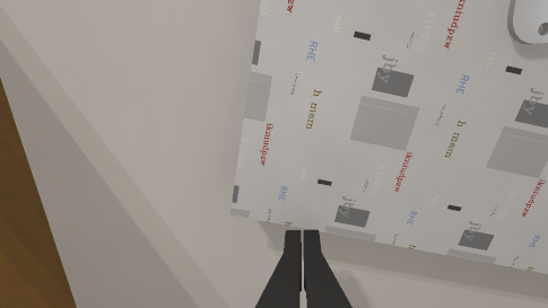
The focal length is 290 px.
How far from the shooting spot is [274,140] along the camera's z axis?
115 mm

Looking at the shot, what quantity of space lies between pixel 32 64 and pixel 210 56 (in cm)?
7.6

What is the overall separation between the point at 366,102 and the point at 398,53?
0.020m

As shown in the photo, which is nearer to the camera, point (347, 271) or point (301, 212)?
point (301, 212)

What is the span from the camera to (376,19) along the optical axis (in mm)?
99

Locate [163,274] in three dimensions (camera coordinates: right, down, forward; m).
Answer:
(-0.059, 0.066, 0.158)

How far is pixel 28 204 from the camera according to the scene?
0.153 meters

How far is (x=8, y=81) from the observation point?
0.136m

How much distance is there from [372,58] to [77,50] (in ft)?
0.392

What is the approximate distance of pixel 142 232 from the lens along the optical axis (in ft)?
0.499

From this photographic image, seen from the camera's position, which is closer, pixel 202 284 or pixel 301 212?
pixel 301 212

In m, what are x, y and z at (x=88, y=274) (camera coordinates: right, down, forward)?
(-0.099, 0.066, 0.163)

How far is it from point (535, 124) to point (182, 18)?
144mm

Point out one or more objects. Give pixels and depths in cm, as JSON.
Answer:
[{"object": "key", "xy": [546, 5], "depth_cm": 9.0}, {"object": "book", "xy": [458, 117], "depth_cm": 10.5}]

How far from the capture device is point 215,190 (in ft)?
0.464

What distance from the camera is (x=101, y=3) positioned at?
0.405 feet

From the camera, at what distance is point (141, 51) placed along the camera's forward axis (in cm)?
12.7
